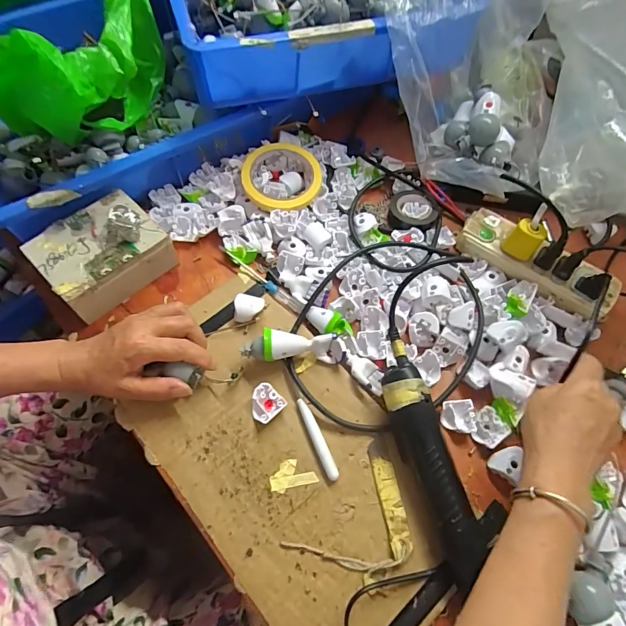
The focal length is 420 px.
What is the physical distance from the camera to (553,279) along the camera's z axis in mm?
464

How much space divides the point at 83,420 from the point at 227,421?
206 mm

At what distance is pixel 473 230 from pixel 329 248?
0.17 meters

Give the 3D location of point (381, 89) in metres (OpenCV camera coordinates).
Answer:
(0.103, -0.340, 0.635)

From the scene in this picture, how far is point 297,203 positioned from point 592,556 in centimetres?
45.0

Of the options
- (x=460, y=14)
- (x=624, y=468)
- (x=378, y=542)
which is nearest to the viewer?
(x=378, y=542)

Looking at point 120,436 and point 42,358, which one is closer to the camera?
point 42,358

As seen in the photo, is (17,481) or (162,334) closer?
(162,334)

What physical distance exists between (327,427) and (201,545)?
1.106 ft

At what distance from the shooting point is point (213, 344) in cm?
44.6

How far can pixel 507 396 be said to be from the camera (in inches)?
16.47

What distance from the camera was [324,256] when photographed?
1.624 ft

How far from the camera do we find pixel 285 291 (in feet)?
1.55

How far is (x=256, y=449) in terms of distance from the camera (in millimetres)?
395

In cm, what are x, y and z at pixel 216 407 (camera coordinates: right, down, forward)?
(-9.5, 9.4, 41.3)

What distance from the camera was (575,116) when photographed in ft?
1.48

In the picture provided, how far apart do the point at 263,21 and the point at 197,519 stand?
559 millimetres

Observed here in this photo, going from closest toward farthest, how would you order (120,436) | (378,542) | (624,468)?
(378,542) < (624,468) < (120,436)

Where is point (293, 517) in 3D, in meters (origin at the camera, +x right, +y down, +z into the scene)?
(-0.017, 0.180, 0.369)

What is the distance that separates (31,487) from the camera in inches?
17.63

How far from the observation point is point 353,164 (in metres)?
0.56

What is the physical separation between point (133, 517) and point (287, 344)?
1.267 feet

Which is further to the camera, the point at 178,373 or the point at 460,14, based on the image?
the point at 460,14
